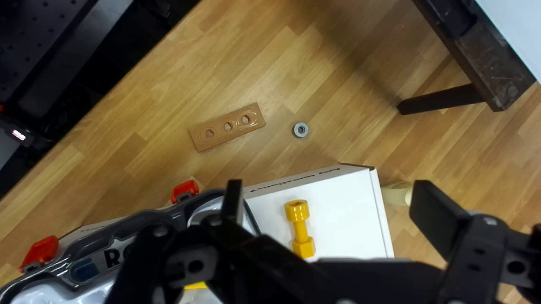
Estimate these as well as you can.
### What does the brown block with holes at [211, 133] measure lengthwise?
113 mm

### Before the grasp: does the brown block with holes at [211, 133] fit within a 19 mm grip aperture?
No

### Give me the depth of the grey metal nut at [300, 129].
508 mm

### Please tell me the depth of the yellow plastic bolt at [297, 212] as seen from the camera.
370 mm

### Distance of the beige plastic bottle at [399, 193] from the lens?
480 mm

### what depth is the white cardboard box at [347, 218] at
412 mm

